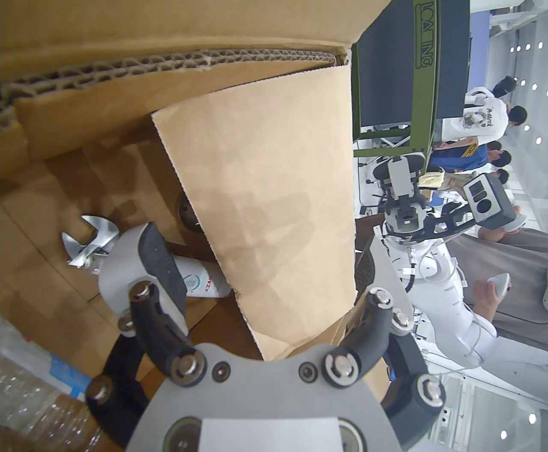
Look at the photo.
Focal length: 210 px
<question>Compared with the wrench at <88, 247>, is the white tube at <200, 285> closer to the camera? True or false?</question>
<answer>false</answer>
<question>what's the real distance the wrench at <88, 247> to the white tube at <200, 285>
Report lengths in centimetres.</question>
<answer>10.1 cm</answer>
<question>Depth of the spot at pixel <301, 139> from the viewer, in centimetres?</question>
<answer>13.3 cm</answer>
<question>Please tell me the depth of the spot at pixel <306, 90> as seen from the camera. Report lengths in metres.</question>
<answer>0.120 m</answer>
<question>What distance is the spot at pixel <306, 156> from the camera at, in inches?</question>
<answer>5.5 in</answer>
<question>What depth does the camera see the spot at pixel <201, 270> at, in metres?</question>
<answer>0.208 m</answer>
